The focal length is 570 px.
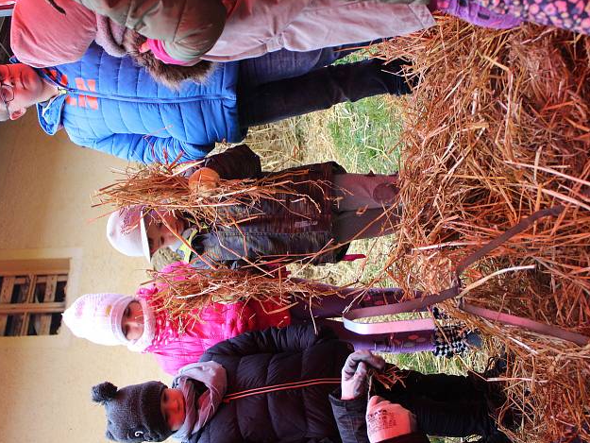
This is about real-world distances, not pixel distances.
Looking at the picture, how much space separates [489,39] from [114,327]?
1.85 metres

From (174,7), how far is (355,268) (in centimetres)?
280

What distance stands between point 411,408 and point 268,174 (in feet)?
3.73

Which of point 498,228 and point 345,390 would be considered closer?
point 498,228

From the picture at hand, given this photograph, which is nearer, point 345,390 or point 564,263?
point 564,263

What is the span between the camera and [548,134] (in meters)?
1.49

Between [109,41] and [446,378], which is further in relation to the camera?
[446,378]

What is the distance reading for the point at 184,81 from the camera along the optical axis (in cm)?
206

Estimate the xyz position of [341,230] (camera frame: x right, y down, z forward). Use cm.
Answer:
(19, 3, 233)

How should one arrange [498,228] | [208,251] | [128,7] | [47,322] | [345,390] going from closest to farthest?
[128,7] → [498,228] → [345,390] → [208,251] → [47,322]

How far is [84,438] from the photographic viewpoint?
169 inches

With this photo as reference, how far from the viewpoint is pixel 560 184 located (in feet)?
4.70

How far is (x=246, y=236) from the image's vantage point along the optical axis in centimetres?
224

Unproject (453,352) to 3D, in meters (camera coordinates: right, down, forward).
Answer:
(0.70, 0.58, 2.53)

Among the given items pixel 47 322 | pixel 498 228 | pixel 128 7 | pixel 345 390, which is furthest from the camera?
pixel 47 322

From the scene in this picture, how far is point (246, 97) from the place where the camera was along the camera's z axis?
2.46 metres

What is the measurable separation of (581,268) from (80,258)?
13.8 feet

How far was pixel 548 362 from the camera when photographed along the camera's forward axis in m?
1.70

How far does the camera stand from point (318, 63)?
2.32 meters

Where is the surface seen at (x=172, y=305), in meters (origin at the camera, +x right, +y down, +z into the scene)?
(-0.50, 0.34, 2.30)

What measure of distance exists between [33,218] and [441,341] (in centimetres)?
379

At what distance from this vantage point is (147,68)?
1979mm

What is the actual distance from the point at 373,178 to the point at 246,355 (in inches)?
35.5
